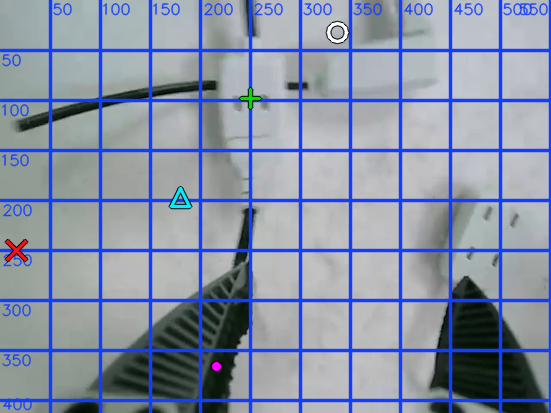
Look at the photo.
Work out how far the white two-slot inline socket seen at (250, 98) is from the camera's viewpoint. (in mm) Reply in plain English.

The depth is 171 millimetres.

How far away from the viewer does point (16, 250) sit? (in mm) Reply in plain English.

I'd say 224 millimetres.

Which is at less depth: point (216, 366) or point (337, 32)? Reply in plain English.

point (216, 366)

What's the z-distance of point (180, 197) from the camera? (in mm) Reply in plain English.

209 millimetres from the camera.

